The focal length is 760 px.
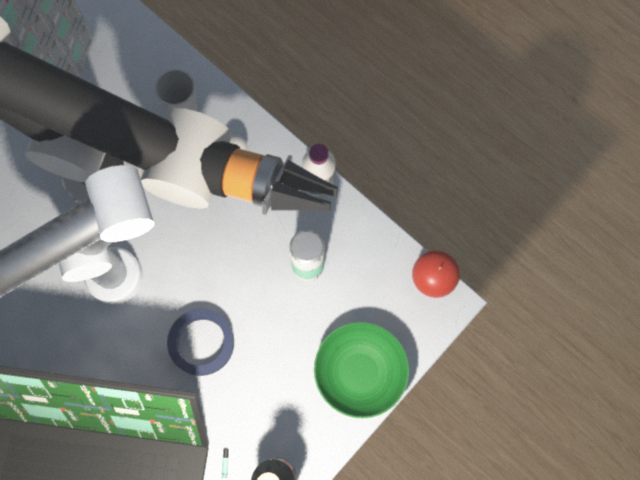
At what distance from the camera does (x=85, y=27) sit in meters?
1.324

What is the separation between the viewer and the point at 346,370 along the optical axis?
3.973 ft

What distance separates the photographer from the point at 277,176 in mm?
1083

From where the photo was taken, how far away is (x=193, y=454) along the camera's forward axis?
116.8 cm

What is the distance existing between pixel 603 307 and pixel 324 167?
1337 millimetres

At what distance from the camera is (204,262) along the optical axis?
126.1 cm

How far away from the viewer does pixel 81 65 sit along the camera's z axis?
53.01 inches

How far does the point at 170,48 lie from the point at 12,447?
724 mm

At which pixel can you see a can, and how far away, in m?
(307, 255), 1.126 m

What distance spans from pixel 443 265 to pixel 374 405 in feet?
0.801

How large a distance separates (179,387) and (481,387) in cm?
116.3

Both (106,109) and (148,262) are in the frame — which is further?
(148,262)

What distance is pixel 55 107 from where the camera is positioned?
0.981 metres

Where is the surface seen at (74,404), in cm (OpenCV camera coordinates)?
(-34.8, 23.3, 107.4)

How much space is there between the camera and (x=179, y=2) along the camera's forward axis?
2452mm

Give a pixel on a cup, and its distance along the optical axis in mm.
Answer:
[176, 90], 1306 mm

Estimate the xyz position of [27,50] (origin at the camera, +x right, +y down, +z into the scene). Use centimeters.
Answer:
(-44.3, -28.7, 114.7)

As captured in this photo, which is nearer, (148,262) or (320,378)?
(320,378)
